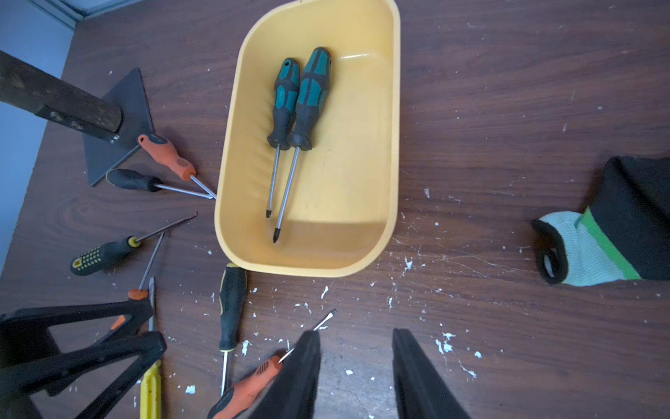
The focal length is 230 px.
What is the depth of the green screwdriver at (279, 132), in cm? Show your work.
Physical size ≈ 17.3 cm
Edges: (267, 217), (290, 58)
Size in the image = sqrt((290 - 267)^2 + (217 - 58)^2) = 161 px
Distance = focal length * physical size / size in the image = 230 * 17.3 / 161 = 24.7 cm
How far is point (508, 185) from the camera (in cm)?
21.4
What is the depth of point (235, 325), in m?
0.253
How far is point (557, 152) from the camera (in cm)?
20.8
